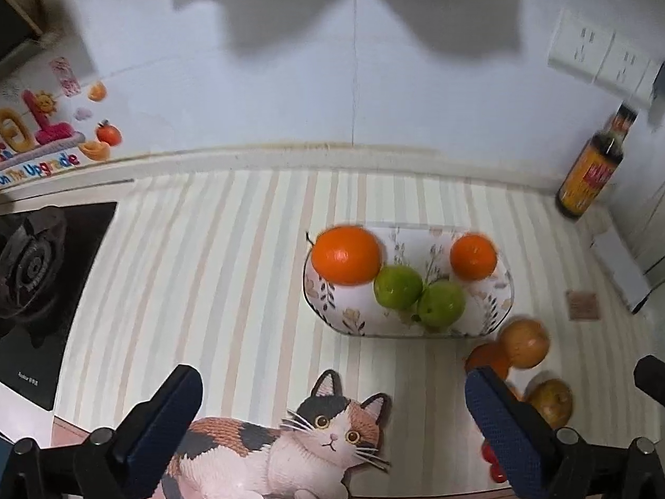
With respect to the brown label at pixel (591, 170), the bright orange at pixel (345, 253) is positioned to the left in the frame.
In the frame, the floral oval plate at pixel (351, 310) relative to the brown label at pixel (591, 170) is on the left.
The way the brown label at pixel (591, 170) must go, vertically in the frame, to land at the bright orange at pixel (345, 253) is down.
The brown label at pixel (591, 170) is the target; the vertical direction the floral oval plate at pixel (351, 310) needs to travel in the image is up.
